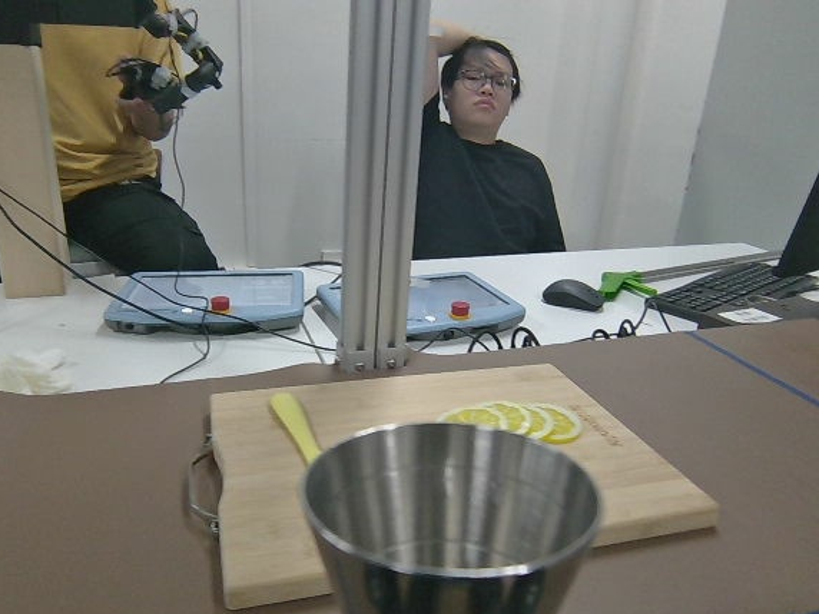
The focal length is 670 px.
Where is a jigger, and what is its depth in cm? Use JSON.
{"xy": [456, 530], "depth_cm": 14.1}
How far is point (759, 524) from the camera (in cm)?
46.3
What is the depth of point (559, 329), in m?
1.070
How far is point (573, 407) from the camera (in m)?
0.575
